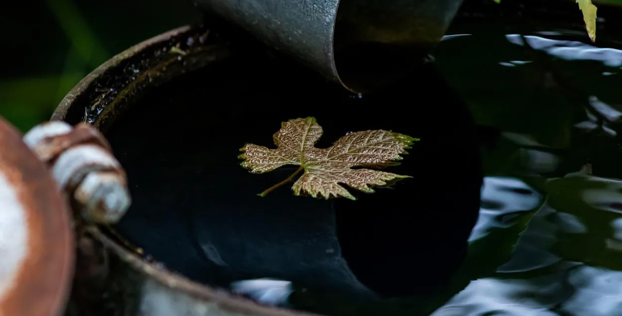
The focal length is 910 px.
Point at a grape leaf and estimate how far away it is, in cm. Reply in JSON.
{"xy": [328, 158], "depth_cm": 51.3}
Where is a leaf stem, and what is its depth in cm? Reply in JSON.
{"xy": [281, 182], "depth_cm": 49.8}
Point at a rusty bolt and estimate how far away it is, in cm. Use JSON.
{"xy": [82, 168], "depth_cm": 36.7}
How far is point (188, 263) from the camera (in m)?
0.445
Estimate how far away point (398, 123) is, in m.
0.568
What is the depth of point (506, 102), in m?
0.596
